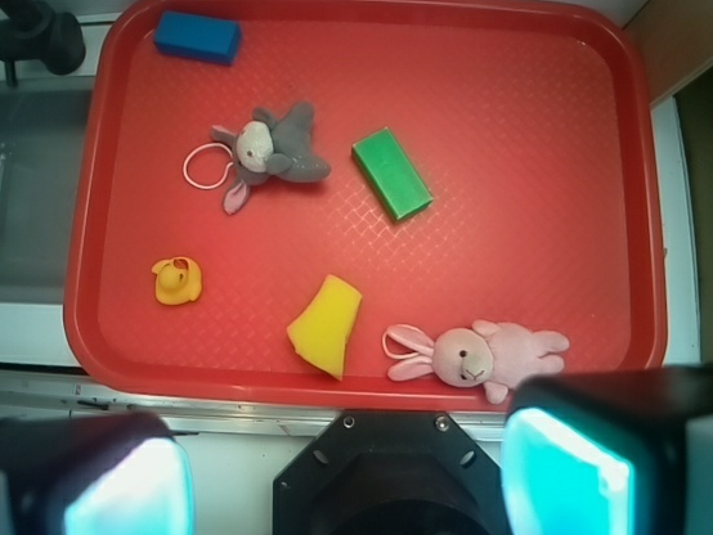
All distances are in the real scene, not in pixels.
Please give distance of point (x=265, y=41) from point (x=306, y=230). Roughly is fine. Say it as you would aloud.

fifteen centimetres

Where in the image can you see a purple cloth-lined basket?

not in this picture

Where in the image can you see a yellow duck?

(x=176, y=282)

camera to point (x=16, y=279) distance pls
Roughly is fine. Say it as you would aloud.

twenty-nine centimetres

